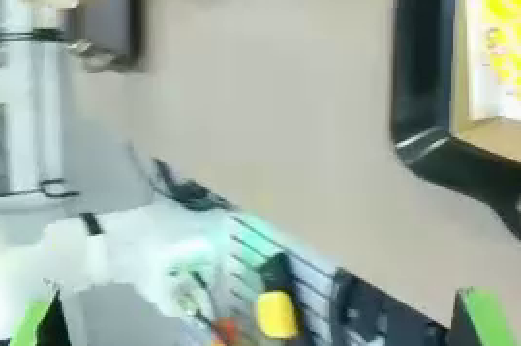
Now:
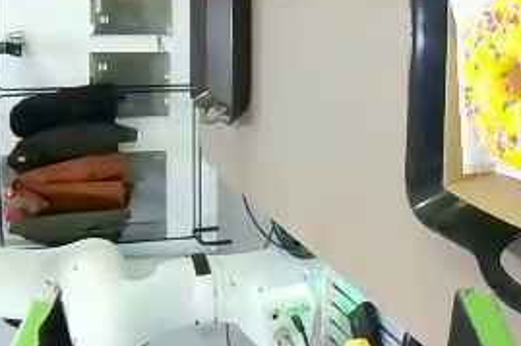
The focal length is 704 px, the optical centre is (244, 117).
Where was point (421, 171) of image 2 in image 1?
[409, 118]
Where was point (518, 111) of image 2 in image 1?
out of view
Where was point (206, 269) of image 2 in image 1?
[97, 229]
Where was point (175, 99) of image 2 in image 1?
[13, 48]
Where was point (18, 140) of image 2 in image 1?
out of view
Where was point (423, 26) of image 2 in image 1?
out of view
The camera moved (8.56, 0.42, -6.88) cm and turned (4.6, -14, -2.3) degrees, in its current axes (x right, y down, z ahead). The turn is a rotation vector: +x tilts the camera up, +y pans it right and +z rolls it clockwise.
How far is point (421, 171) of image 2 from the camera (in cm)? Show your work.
In image 1: (409, 118)
Lens distortion: small
Corrected for the turn = (409, 118) rotated by (-4.6, 14, 2.3) degrees = (605, 189)
Parallax in x = 605 - 421 = 184 px
Pixels from centre = 605 - 244 = 361 px
Depth = (focal length · move right - pixels from centre · move ahead) / parallax = (704 · 8.56 - 361 · (-6.88)) / 184 = (6026.24 - (-2483.68)) / 184 = 8509.92 / 184 = 46.2 cm
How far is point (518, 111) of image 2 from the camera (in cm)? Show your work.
In image 1: out of view, so can't triangulate
Estimated depth ≈ 34.2 cm
